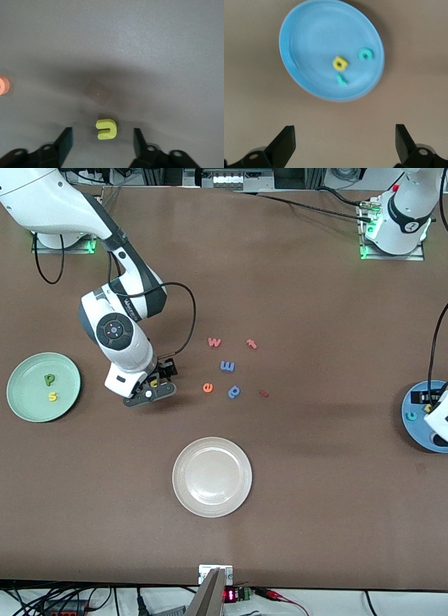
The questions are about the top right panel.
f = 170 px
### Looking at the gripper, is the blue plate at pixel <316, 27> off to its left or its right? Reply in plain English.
With the gripper as reference, the blue plate at pixel <316, 27> sits to the left.

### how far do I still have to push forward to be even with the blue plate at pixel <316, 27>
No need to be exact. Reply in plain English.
Projected onto the approach axis, the distance from the fingertips to the blue plate at pixel <316, 27> comes to 16 cm.

